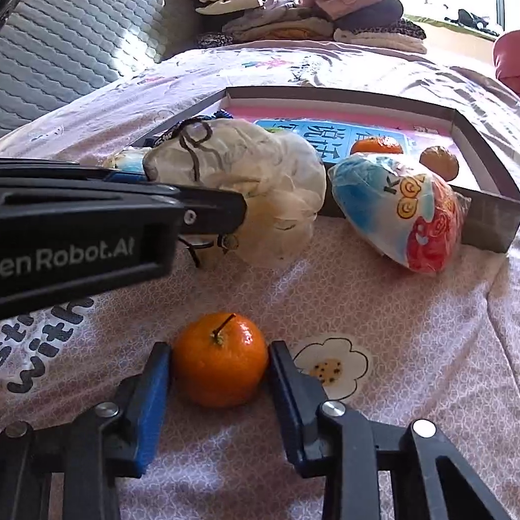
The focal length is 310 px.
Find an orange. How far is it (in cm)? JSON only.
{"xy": [220, 358], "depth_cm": 10.6}
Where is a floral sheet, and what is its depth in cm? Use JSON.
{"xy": [464, 371], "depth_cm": 9.8}
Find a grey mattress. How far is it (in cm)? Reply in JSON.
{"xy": [94, 21], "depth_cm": 69.9}
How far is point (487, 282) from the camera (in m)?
0.12
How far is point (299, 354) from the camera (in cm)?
12.4
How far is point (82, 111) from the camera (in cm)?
51.1
